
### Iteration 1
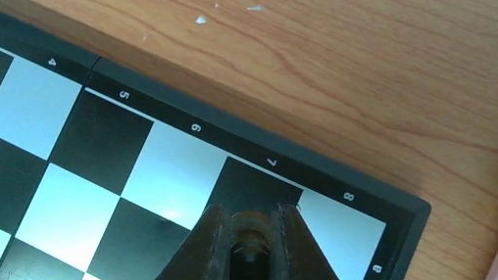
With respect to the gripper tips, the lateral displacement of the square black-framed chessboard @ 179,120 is 3 cm to the left.
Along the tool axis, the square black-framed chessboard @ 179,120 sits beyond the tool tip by 6 cm.

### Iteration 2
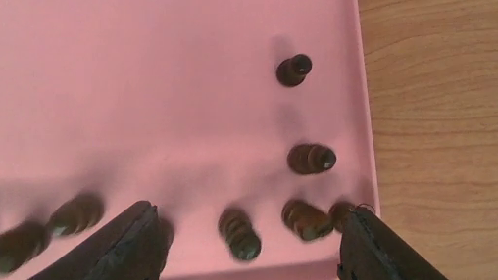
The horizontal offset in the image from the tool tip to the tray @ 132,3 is 7 cm to the left.

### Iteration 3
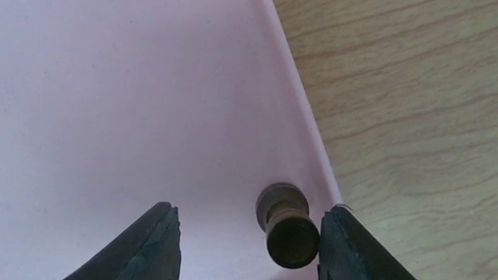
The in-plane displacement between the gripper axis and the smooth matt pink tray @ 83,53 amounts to 6 cm to the left and 3 cm up.
